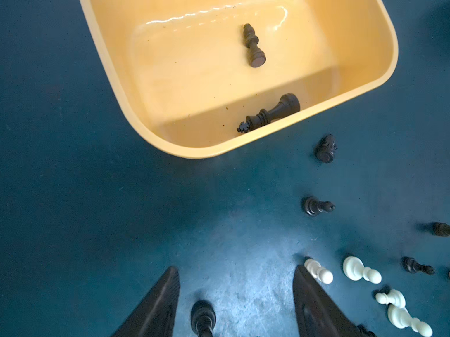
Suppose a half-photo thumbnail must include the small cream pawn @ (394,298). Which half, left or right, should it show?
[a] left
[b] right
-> b
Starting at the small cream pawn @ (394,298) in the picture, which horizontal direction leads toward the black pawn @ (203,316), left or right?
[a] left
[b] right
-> a
